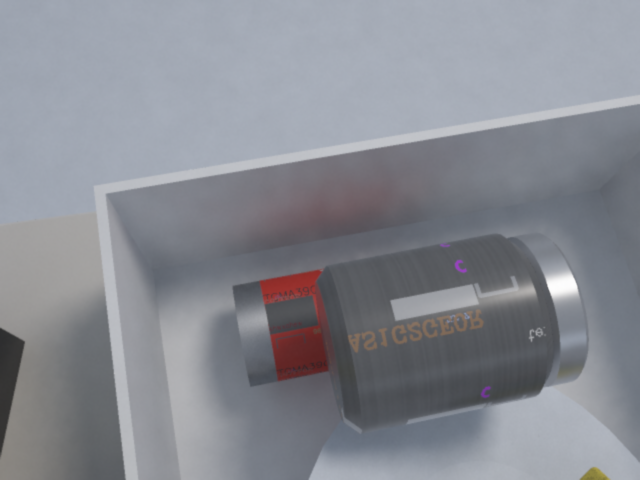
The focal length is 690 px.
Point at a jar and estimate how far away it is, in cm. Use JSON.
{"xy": [450, 328], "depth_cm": 26.9}
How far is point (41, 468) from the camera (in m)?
0.38
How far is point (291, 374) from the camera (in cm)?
36.9
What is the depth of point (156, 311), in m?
0.41
